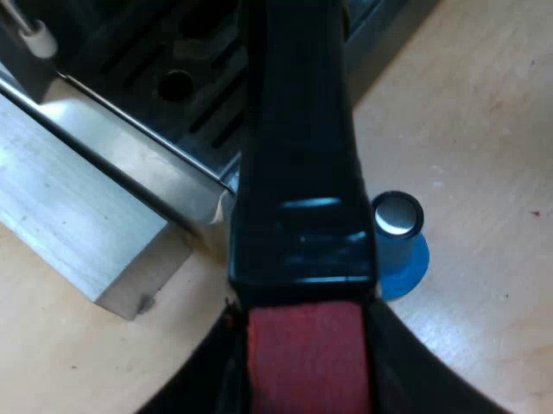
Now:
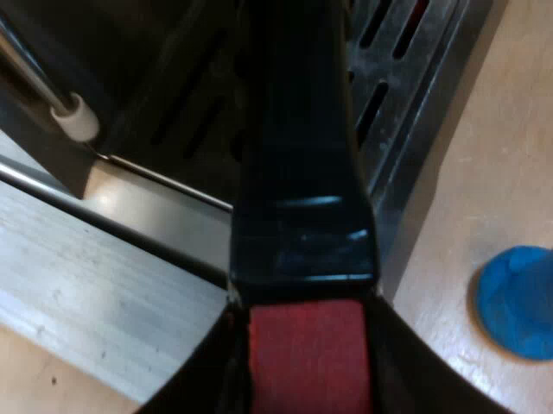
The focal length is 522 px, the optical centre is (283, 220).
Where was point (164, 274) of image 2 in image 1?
[85, 171]
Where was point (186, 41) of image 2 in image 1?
out of view
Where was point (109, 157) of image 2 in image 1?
[66, 76]
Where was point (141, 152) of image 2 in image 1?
[90, 77]
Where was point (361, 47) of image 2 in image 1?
hidden
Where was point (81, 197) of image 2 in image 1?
[38, 103]
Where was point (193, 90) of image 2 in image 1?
[143, 38]
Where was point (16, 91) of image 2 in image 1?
out of view
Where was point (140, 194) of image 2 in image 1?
[82, 109]
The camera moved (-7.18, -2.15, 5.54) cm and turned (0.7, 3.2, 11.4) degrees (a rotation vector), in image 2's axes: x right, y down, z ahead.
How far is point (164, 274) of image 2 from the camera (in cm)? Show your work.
Match in image 1: (85, 171)
Lens distortion: small
Without the rotation = (85, 171) rotated by (-0.7, -3.2, -11.4) degrees = (46, 220)
Shift in x = 46 - 164 = -118 px
Pixels from centre = 46 - 283 = -237 px
Depth = (focal length * move right - pixels from centre * move ahead) / shift = (522 * (-7.18) - (-237) * 5.54) / (-118) = (-3747.96 - (-1312.98)) / (-118) = -2434.98 / (-118) = 20.6 cm
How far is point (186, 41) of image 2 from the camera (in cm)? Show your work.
Match in image 1: out of view, so can't triangulate
Depth: about 24.3 cm
